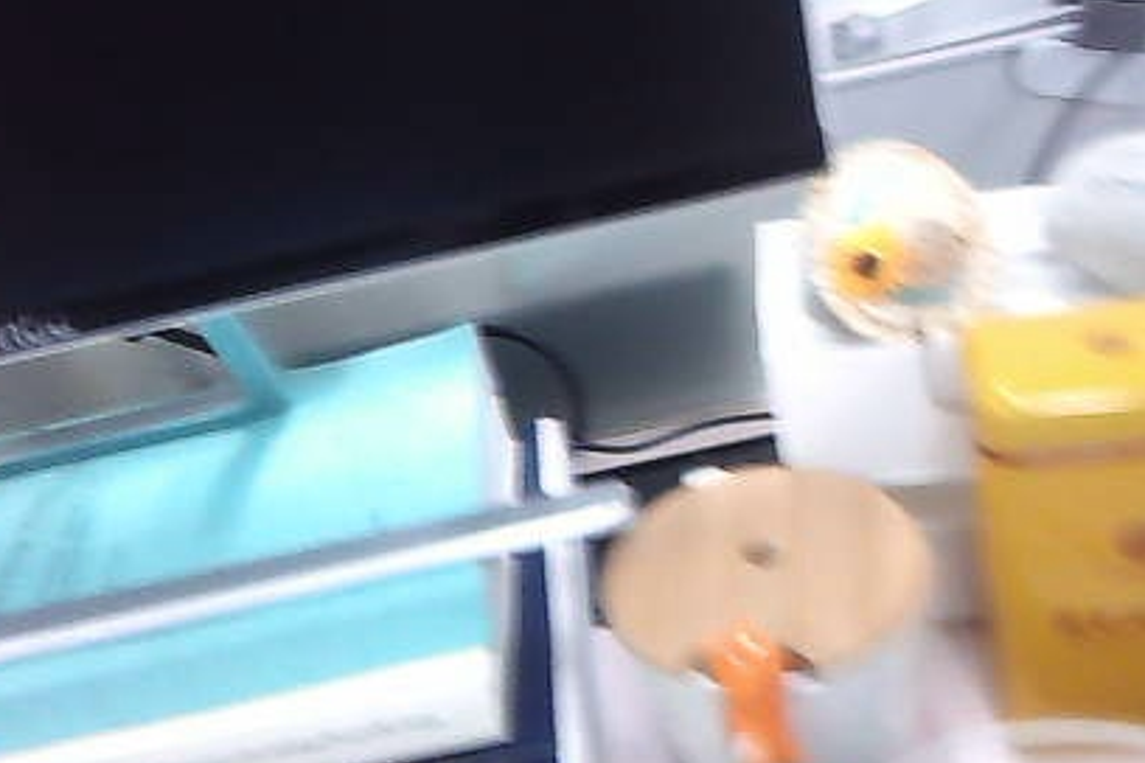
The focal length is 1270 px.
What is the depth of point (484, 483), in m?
0.47
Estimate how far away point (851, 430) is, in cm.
45.2
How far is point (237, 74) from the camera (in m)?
0.40
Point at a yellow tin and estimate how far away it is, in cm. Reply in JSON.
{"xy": [1123, 410], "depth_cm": 36.6}
